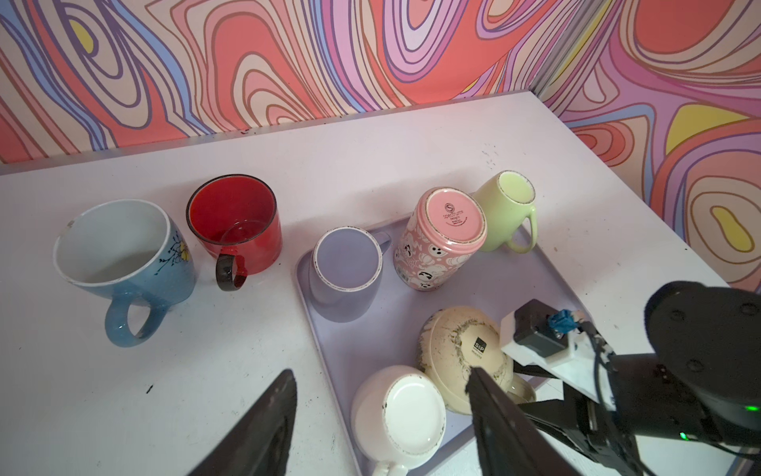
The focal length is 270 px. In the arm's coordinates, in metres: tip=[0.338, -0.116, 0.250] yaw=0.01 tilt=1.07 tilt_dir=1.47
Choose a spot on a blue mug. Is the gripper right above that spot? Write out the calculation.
Blue mug: pixel (120, 250)
Spot straight below the gripper: (338, 414)
Offset right in the image ≈ -0.236 m
Offset up in the image ≈ 0.132 m
Image right, in the arm's axes = (cos(yaw), sin(yaw)) = (cos(0.01), sin(0.01)) = (1.000, 0.010)
Image up, in the arm's axes = (-sin(yaw), cos(yaw)) = (-0.010, 1.000)
Move = offset right × image right + offset up × image up = -0.236 × (1.000, 0.010) + 0.132 × (-0.010, 1.000) = (-0.237, 0.130) m
New position = tip + move = (0.338, -0.116) + (-0.237, 0.130) = (0.101, 0.014) m
Distance to move = √((-0.237)² + 0.130²) = 0.270 m
Lined up (within 0.02 m)? 0.270 ≥ 0.02, so no
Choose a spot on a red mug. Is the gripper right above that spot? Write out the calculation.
Red mug: pixel (231, 214)
Spot straight below the gripper: (338, 414)
Offset right in the image ≈ -0.156 m
Offset up in the image ≈ 0.205 m
Image right, in the arm's axes = (cos(yaw), sin(yaw)) = (cos(0.01), sin(0.01)) = (1.000, 0.010)
Image up, in the arm's axes = (-sin(yaw), cos(yaw)) = (-0.010, 1.000)
Move = offset right × image right + offset up × image up = -0.156 × (1.000, 0.010) + 0.205 × (-0.010, 1.000) = (-0.158, 0.203) m
New position = tip + move = (0.338, -0.116) + (-0.158, 0.203) = (0.180, 0.087) m
Distance to move = √((-0.158)² + 0.203²) = 0.257 m
Lined up (within 0.02 m)? 0.257 ≥ 0.02, so no
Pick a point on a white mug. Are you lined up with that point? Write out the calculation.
White mug: pixel (397, 407)
Spot straight below the gripper: (338, 414)
Offset right in the image ≈ 0.040 m
Offset up in the image ≈ 0.001 m
Image right, in the arm's axes = (cos(yaw), sin(yaw)) = (cos(0.01), sin(0.01)) = (1.000, 0.010)
Image up, in the arm's axes = (-sin(yaw), cos(yaw)) = (-0.010, 1.000)
Move = offset right × image right + offset up × image up = 0.040 × (1.000, 0.010) + 0.001 × (-0.010, 1.000) = (0.040, 0.001) m
New position = tip + move = (0.338, -0.116) + (0.040, 0.001) = (0.378, -0.115) m
Distance to move = √(0.040² + 0.001²) = 0.040 m
Lined up (within 0.02 m)? 0.040 ≥ 0.02, so no
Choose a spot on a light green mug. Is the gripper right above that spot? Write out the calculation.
Light green mug: pixel (505, 195)
Spot straight below the gripper: (338, 414)
Offset right in the image ≈ 0.196 m
Offset up in the image ≈ 0.226 m
Image right, in the arm's axes = (cos(yaw), sin(yaw)) = (cos(0.01), sin(0.01)) = (1.000, 0.010)
Image up, in the arm's axes = (-sin(yaw), cos(yaw)) = (-0.010, 1.000)
Move = offset right × image right + offset up × image up = 0.196 × (1.000, 0.010) + 0.226 × (-0.010, 1.000) = (0.194, 0.228) m
New position = tip + move = (0.338, -0.116) + (0.194, 0.228) = (0.532, 0.112) m
Distance to move = √(0.194² + 0.228²) = 0.299 m
Lined up (within 0.02 m)? 0.299 ≥ 0.02, so no
